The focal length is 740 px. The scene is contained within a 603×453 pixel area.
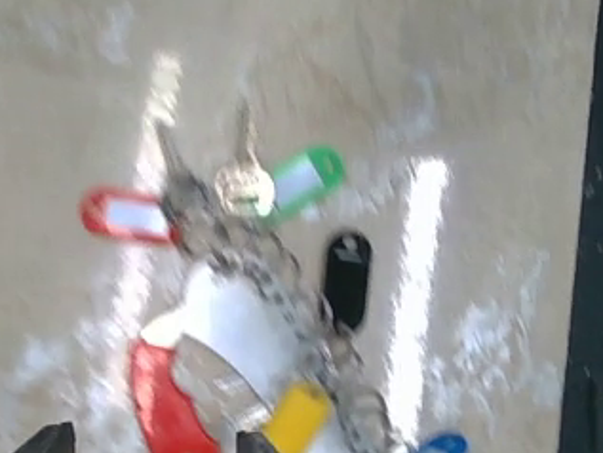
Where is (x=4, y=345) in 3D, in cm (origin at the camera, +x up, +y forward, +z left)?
(-5.4, 32.3, 13.6)

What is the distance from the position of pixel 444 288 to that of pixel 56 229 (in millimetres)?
182

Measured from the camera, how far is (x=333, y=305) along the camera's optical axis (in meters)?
0.34

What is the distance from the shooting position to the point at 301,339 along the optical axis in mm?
338

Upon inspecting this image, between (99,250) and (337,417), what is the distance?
0.437ft

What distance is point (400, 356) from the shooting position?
342mm

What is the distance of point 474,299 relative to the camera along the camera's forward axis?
35.1 centimetres

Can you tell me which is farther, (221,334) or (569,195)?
(569,195)

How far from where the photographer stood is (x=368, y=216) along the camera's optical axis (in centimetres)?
35.5

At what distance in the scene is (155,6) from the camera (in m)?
0.37

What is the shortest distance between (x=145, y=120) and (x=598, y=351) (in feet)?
0.77

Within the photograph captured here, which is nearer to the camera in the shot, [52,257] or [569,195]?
[52,257]

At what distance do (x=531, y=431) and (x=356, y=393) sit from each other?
0.08m

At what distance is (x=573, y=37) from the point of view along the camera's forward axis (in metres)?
0.39

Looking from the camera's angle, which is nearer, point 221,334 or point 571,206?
point 221,334

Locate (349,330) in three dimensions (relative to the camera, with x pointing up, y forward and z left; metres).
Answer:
(-0.048, 0.341, -0.021)

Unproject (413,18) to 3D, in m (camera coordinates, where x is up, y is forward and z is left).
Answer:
(0.098, 0.378, -0.052)

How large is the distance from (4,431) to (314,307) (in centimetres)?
15.3

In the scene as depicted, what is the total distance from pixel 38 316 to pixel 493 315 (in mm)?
209

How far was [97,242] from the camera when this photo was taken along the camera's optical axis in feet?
1.11

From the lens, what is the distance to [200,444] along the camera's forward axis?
32.0 centimetres
